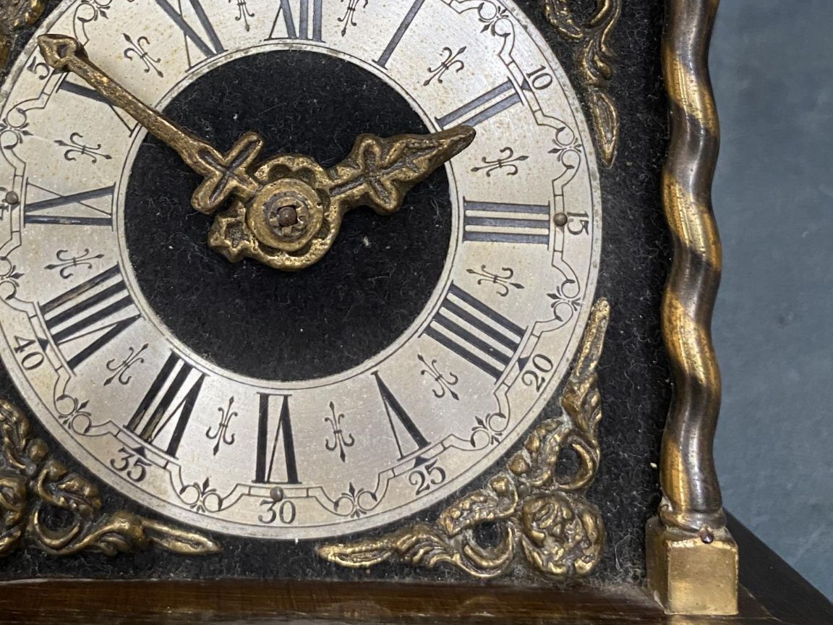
depth from camera for the surface at <523, 303>
Roughly is fine. Say it as you would aloud.
=> forty-three centimetres
depth from camera for the clock dial
Roughly is fine. Say it as you would aloud.
=> forty-three centimetres
depth from camera for the floral brass ornament at <517, 496>
Roughly is fine. Say it as you would aloud.
=> forty-two centimetres
depth from camera for the surface at <199, 369>
Roughly is fine. Say it as you would aloud.
=> forty-two centimetres
